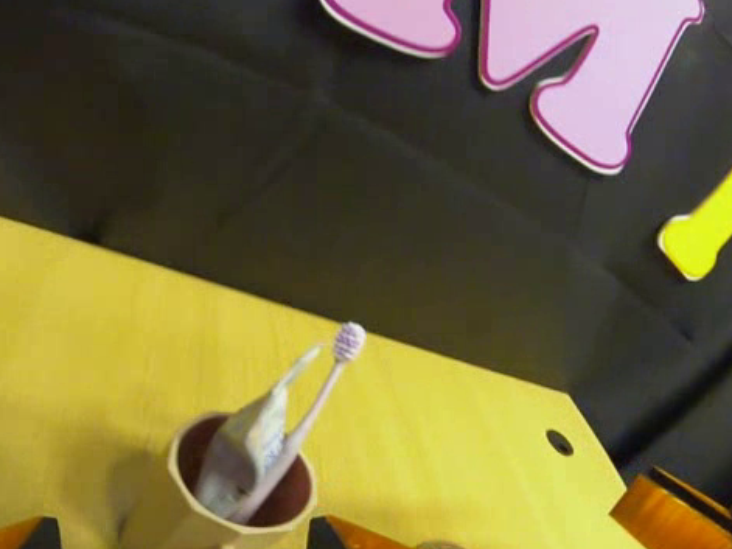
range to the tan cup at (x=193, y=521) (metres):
0.169
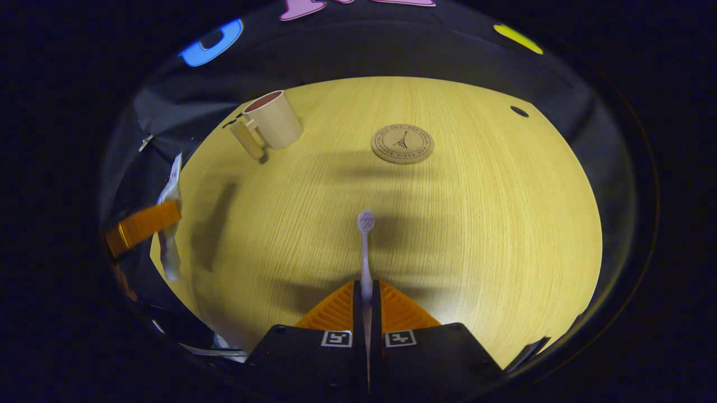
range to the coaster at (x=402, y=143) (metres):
0.236
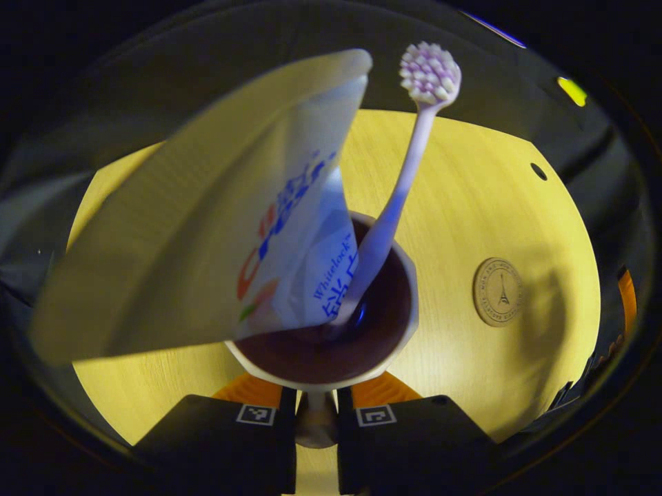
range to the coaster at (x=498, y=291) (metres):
0.195
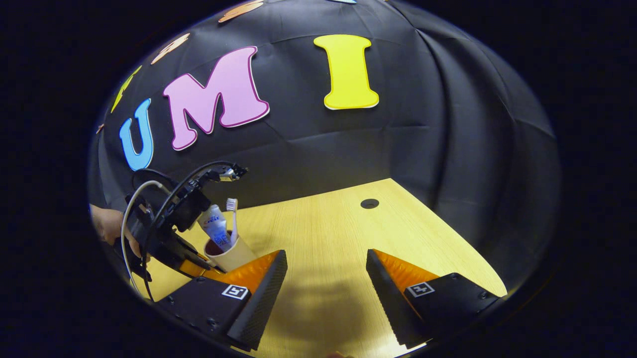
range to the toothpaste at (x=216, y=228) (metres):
0.214
